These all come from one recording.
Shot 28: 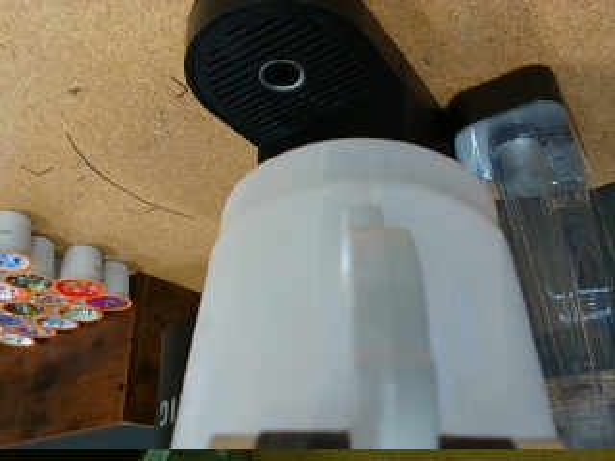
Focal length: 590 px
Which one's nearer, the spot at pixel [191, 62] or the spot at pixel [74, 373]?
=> spot at pixel [191, 62]
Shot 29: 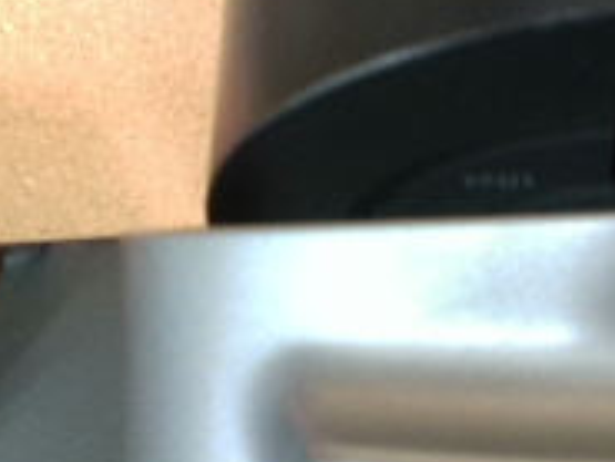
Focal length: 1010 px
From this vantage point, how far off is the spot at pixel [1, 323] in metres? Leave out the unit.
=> 0.62
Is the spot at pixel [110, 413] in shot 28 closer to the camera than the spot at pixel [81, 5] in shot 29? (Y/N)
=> N.
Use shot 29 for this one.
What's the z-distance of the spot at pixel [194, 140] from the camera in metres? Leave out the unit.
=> 0.57
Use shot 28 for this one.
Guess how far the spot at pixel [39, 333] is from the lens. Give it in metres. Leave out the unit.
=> 0.75
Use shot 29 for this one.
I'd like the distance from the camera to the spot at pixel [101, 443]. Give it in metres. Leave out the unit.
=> 0.52
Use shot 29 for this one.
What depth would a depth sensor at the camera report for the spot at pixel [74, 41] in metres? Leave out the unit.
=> 0.53
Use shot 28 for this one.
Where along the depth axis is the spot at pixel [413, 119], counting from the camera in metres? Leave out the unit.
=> 0.38
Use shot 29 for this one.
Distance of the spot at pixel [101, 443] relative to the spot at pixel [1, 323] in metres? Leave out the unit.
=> 0.13
